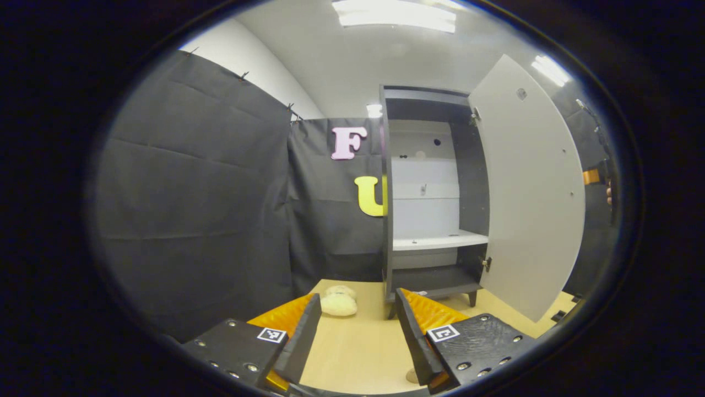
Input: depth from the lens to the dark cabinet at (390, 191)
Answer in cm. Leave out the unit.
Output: 53.6
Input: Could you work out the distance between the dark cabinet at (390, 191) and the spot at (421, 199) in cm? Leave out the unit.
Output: 32.6
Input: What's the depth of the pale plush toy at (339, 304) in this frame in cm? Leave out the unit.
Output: 57.7
